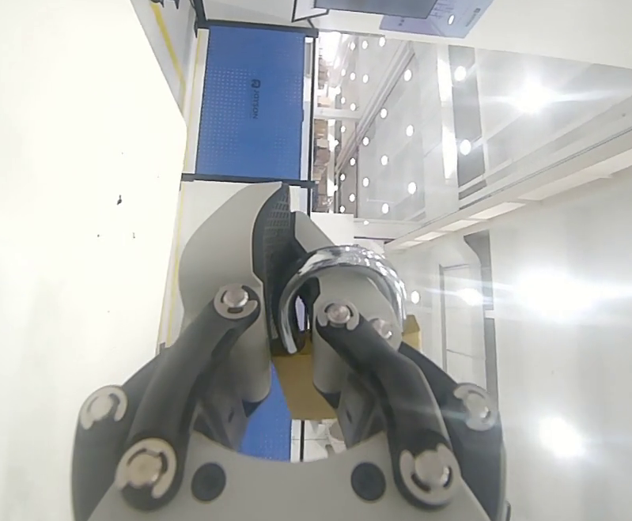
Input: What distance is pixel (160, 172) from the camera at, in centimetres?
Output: 54.9 centimetres
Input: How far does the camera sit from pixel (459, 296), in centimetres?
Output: 627.5 centimetres
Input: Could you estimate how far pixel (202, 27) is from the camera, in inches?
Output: 128.3 inches
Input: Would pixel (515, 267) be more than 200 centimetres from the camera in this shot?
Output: yes
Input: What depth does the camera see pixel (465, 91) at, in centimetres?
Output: 562.9 centimetres
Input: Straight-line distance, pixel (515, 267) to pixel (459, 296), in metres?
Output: 1.024 metres
